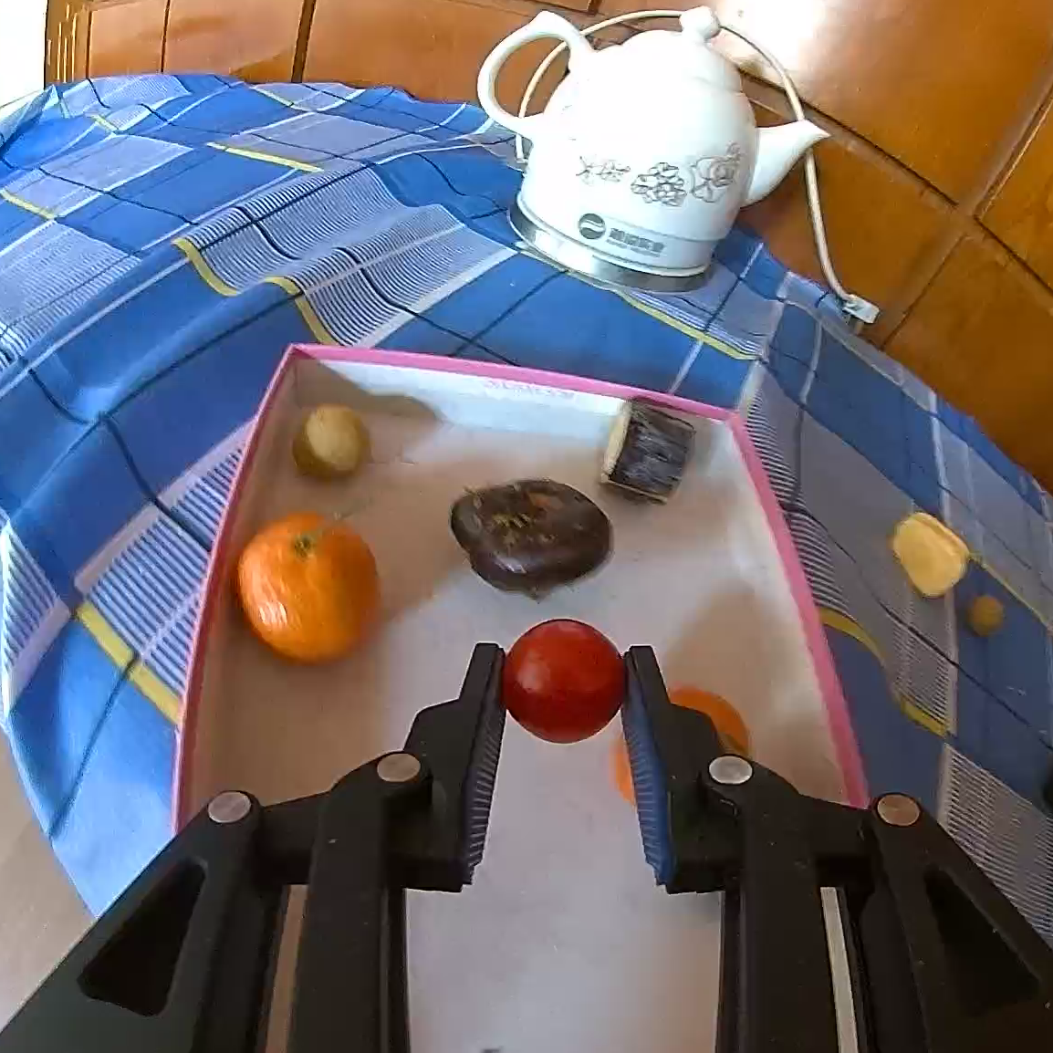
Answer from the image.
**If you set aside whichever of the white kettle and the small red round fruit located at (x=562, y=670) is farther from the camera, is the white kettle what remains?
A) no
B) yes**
A

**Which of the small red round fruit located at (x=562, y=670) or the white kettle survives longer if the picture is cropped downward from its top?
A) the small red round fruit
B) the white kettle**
A

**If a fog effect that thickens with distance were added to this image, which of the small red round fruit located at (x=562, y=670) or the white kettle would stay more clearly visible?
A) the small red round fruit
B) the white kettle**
A

